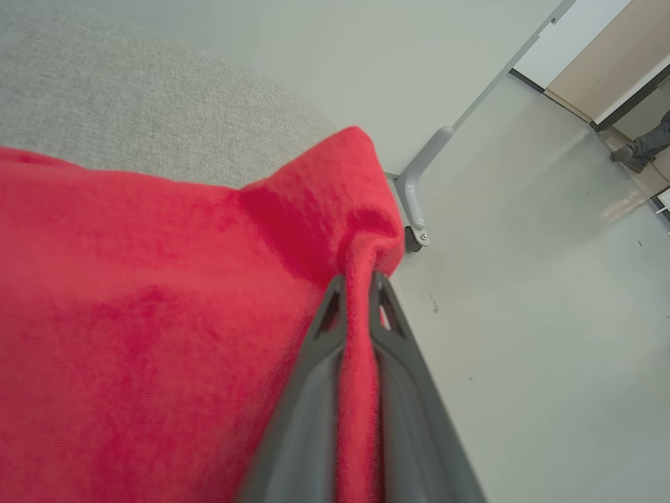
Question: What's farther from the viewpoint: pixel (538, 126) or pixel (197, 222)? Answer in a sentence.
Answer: Pixel (538, 126), it's more distant.

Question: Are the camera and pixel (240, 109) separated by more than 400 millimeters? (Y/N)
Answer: N

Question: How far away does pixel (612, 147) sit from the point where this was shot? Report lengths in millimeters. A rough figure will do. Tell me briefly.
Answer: Maybe 3288 millimeters.

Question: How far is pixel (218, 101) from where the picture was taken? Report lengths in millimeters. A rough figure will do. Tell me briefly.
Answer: Looks like 246 millimeters.

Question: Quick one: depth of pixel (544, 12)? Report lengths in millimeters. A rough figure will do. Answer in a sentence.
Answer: Its depth is about 606 millimeters.

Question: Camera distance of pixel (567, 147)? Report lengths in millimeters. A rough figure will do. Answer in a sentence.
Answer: Pixel (567, 147) sits about 2548 millimeters away.

